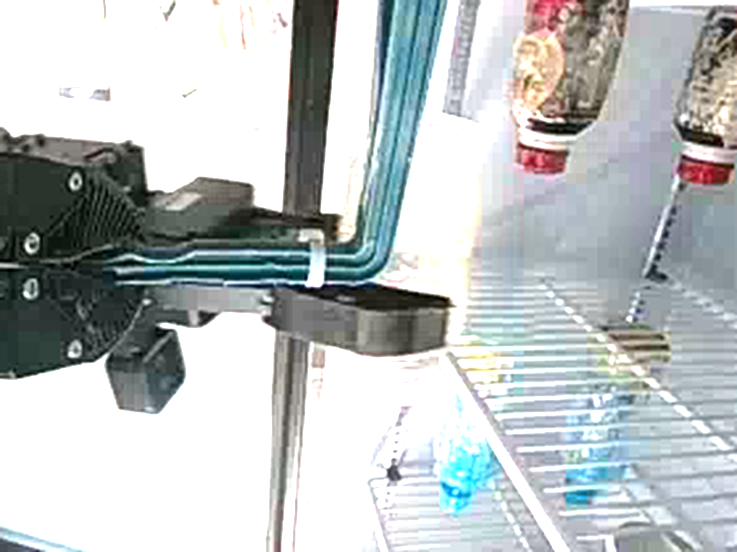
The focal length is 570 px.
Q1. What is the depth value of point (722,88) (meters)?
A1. Roughly 0.434 meters

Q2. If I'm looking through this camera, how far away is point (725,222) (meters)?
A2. Roughly 0.646 meters

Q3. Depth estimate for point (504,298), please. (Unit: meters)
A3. Roughly 0.660 meters

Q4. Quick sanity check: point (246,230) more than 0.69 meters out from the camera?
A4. No

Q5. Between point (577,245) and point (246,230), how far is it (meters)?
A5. Roughly 0.457 meters

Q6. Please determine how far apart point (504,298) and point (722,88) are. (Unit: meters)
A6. Roughly 0.299 meters

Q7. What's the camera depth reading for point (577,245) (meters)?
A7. Roughly 0.654 meters

